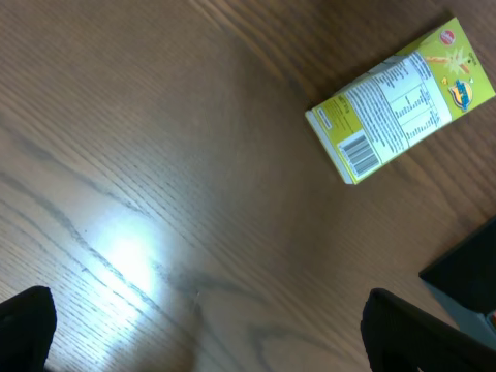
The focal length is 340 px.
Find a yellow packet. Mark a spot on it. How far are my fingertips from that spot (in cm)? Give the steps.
Where the fingertips would meet: at (202, 305), depth ≈ 9.5 cm
Yellow packet: at (427, 86), depth ≈ 28.7 cm
Forward = object depth − fingertip depth = 28.7 − 9.5 = 19.2 cm
Right of the fingertips ≈ 19.3 cm
Down from the fingertips ≈ -12.1 cm
Total distance = √(forward² + right² + down²) = √(19.2² + 19.3² + (-12.1)²) = 29.8 cm
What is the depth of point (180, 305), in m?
0.35
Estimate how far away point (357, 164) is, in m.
0.30
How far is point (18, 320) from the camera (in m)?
0.08
